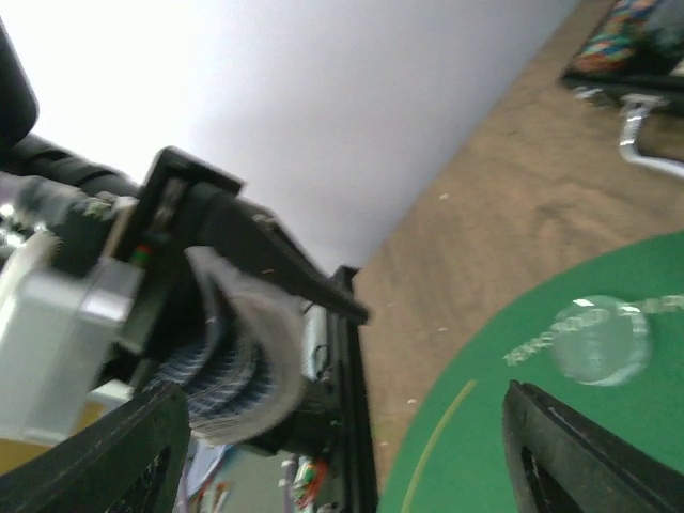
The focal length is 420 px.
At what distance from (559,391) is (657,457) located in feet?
0.22

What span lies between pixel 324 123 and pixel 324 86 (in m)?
0.05

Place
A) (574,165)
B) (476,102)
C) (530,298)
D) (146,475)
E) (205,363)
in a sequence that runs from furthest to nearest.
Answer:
(476,102) > (574,165) > (530,298) > (205,363) > (146,475)

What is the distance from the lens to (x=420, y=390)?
41.7 centimetres

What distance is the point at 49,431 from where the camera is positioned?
0.327ft

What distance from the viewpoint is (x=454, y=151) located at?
637 millimetres

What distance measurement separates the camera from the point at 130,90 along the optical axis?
565mm

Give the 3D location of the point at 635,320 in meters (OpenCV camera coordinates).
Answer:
(0.184, 0.040, 0.256)

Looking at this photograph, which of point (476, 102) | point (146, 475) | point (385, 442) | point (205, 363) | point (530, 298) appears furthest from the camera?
point (476, 102)

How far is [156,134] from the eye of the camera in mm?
603

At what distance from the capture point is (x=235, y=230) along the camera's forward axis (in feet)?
0.51

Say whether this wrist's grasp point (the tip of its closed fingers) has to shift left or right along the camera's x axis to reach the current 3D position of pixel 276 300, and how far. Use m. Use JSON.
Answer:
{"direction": "left", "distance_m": 0.022}

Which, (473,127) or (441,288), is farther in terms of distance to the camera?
(473,127)

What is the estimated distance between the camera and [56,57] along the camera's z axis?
537 mm

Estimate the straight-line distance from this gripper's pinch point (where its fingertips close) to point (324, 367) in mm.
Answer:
547

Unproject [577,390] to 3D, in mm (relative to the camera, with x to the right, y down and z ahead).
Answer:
(158, 89, 275)

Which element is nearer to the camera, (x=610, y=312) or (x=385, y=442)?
(x=610, y=312)

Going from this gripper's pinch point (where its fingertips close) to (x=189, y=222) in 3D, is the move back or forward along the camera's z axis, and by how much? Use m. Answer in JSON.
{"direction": "forward", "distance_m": 0.060}

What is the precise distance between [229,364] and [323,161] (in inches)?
21.26

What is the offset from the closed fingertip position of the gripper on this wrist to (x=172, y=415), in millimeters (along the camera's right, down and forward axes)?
(-36, -1, -9)

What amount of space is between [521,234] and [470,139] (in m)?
0.20

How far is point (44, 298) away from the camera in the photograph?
0.09 meters

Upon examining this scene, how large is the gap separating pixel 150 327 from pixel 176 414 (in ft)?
0.25

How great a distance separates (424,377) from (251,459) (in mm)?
447

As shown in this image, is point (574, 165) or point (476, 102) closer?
point (574, 165)

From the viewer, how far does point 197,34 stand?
1.738 ft

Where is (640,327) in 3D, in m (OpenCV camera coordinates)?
(0.185, 0.044, 0.253)
